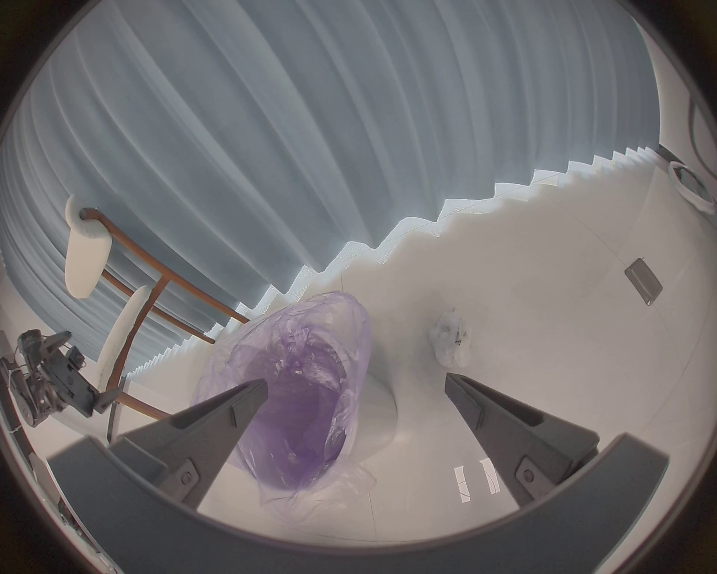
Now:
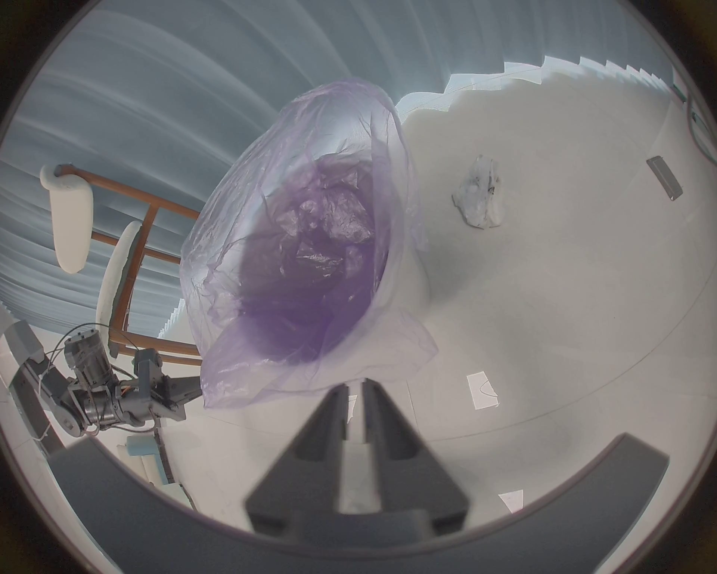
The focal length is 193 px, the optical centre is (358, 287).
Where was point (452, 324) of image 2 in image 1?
[413, 450]
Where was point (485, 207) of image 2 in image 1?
[452, 354]
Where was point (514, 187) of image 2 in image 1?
[484, 326]
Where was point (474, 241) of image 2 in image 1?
[441, 378]
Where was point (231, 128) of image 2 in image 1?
[247, 228]
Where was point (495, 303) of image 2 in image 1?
[453, 435]
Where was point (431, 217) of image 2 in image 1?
[407, 350]
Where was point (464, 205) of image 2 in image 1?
[435, 346]
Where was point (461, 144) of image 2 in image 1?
[443, 278]
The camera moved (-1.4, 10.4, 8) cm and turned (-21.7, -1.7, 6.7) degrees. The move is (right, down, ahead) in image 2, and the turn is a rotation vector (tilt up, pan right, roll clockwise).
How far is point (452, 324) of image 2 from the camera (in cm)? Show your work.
Match in image 1: (413, 450)
Lens distortion: too large to triangulate
Estimated depth ≈ 30.4 cm
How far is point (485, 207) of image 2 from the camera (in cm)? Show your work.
Match in image 1: (452, 354)
Lens distortion: too large to triangulate
Estimated depth ≈ 27.2 cm
